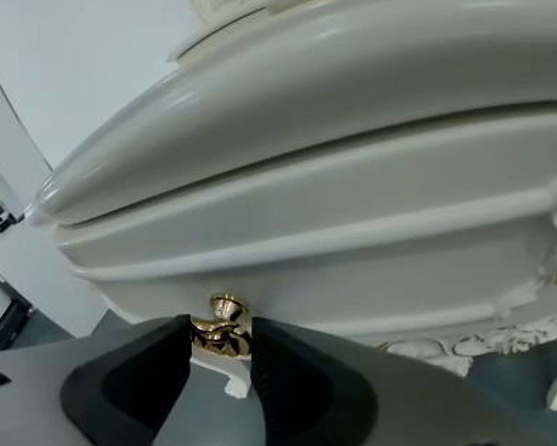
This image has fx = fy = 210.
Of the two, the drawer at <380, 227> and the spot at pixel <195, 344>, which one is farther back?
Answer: spot at pixel <195, 344>
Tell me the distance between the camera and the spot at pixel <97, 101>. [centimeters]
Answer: 45.8
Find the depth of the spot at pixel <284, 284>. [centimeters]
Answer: 9.8
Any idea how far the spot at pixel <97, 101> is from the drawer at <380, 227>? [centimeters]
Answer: 81.2
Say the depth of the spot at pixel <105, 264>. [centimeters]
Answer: 10.4
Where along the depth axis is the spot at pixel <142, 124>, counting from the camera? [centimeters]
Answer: 5.0
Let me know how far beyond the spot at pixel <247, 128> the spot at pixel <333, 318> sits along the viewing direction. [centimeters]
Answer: 5.4
